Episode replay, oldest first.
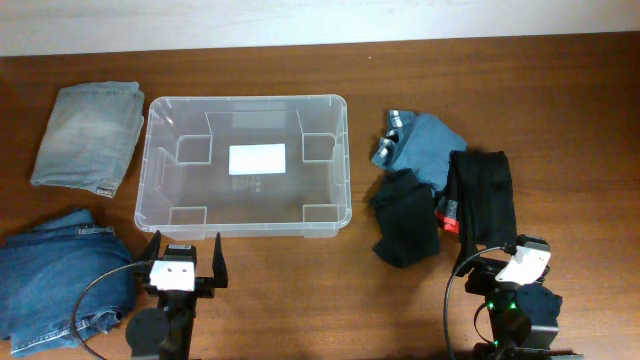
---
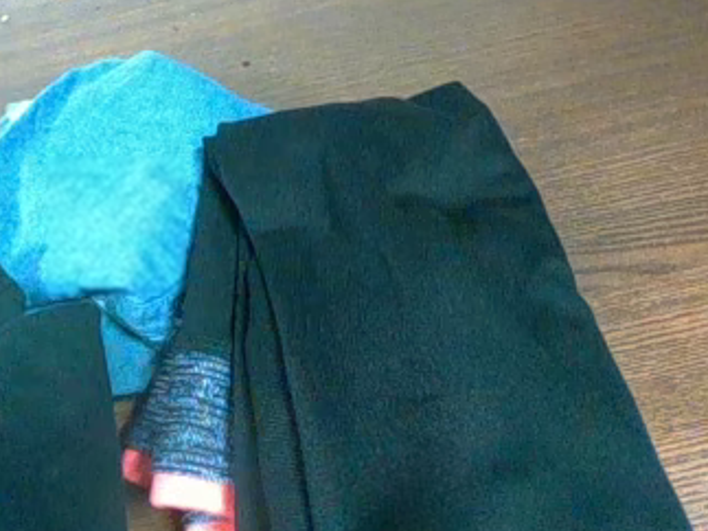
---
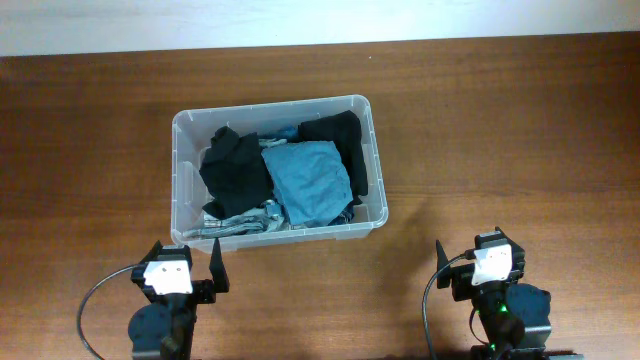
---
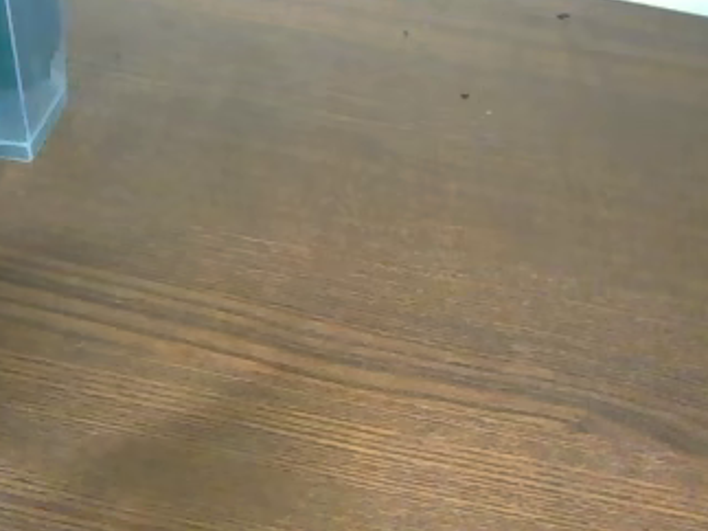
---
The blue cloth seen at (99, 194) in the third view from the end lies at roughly 27.6 centimetres from the camera.
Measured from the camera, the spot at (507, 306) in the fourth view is 31.8 centimetres away.
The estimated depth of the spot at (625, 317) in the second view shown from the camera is 27.3 centimetres.
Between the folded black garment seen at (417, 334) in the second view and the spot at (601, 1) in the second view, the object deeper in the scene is the spot at (601, 1) in the second view.
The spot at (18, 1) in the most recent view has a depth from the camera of 29.2 centimetres.
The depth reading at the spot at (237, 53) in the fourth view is 43.3 centimetres.
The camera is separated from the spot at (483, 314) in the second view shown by 21.3 centimetres.
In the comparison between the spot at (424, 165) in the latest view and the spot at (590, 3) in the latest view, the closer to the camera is the spot at (424, 165) in the latest view.
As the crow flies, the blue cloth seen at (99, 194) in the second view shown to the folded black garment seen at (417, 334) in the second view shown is 14.6 centimetres.
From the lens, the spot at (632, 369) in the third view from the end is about 25.7 centimetres away.
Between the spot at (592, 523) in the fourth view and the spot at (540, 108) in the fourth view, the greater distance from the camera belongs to the spot at (540, 108) in the fourth view.
